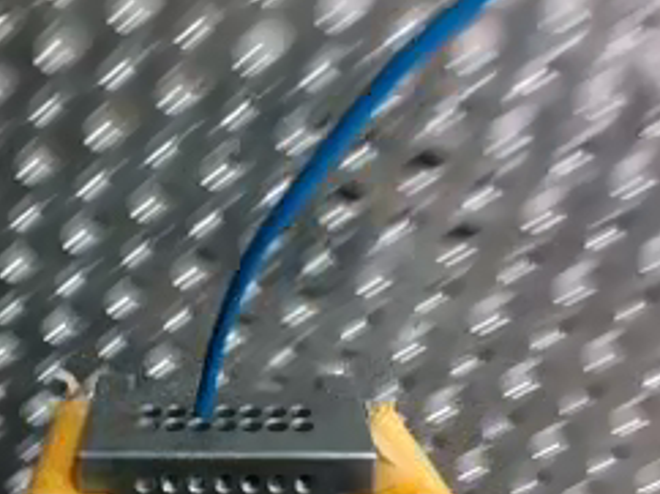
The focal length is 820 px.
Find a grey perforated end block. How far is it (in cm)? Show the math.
Position in the image: (282, 454)
Opposite edges: (83, 446), (372, 446)
Size in pixels = 372 - 83 = 289 px
Physical size ≈ 3.9 cm
Depth = focal length × physical size / size in pixels = 820 × 3.9 / 289 = 11.1 cm
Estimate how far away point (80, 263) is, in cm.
20.6
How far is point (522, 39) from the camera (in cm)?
17.0
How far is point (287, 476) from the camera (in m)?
0.111
